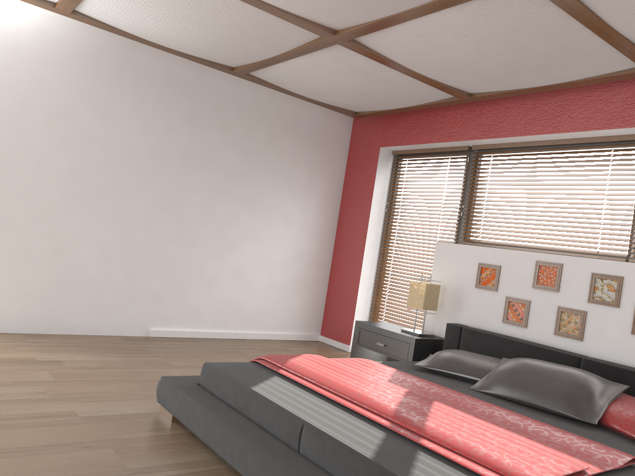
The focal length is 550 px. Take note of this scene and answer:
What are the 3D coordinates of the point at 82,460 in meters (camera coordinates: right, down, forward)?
(-0.95, 0.90, 2.22)

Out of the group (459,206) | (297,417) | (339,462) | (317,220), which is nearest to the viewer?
(339,462)

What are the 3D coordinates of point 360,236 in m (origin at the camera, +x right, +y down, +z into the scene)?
(0.44, -0.02, 5.66)

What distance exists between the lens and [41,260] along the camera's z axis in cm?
426

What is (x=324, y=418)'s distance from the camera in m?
2.24

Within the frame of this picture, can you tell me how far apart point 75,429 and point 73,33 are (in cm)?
312

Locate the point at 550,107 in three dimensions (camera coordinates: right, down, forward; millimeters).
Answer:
(1757, -985, 4150)

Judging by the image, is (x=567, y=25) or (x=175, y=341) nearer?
(x=567, y=25)

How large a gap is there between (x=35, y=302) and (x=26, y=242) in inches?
18.7

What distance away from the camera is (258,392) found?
2.47m

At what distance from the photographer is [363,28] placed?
336cm

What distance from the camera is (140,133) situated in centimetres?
464

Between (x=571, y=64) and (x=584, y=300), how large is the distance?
59.9 inches

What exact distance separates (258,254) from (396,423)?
11.0ft

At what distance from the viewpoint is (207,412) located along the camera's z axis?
2483 mm

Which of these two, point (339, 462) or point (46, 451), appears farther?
point (46, 451)

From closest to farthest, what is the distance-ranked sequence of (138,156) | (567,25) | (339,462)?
(339,462) → (567,25) → (138,156)

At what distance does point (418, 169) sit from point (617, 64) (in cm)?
230

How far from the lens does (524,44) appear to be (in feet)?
10.4

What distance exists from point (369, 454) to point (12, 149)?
11.7 ft

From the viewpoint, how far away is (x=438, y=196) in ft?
16.8

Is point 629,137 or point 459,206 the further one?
point 459,206

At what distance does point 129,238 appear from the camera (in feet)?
15.3
